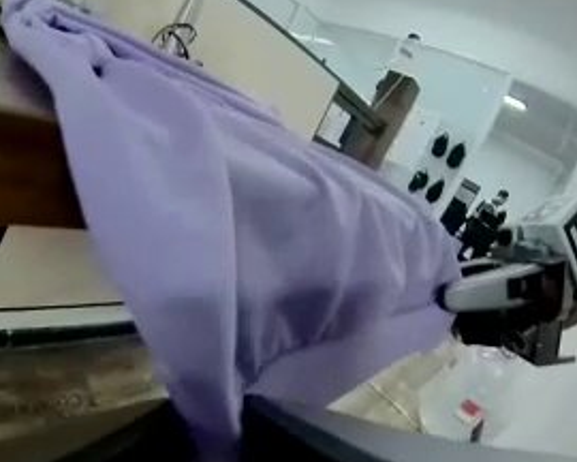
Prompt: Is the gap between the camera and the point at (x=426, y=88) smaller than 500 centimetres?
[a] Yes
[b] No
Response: [a] Yes

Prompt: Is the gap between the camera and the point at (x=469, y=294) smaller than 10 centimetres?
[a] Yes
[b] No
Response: [b] No

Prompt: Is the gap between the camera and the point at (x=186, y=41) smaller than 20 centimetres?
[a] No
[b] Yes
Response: [a] No

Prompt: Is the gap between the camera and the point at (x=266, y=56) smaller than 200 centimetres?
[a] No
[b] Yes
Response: [b] Yes

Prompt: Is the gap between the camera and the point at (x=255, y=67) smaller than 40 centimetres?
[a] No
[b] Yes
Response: [a] No

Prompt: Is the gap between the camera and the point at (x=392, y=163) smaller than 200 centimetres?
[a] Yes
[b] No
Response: [b] No

